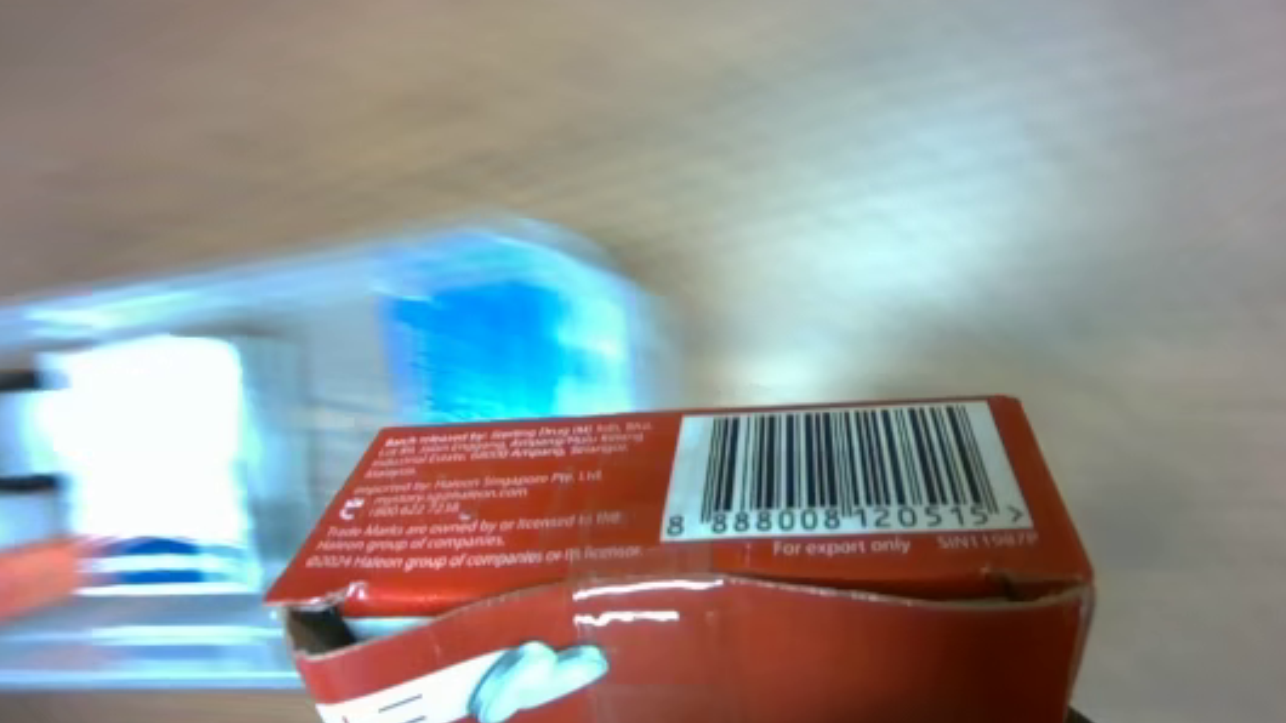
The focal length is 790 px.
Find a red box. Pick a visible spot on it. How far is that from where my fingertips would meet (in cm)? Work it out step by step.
Where the fingertips would meet: pixel (704, 707), depth ≈ 9.5 cm
Red box: pixel (731, 656), depth ≈ 6.1 cm
Ahead = object depth - fingertip depth = 6.1 - 9.5 = -3.4 cm
Right of the fingertips ≈ 0.2 cm
Down from the fingertips ≈ -1.6 cm
Distance = √(ahead² + right² + down²) = √((-3.4)² + 0.2² + (-1.6)²) = 3.8 cm
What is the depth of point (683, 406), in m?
0.309
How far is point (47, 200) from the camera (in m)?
0.379
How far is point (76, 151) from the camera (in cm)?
37.2
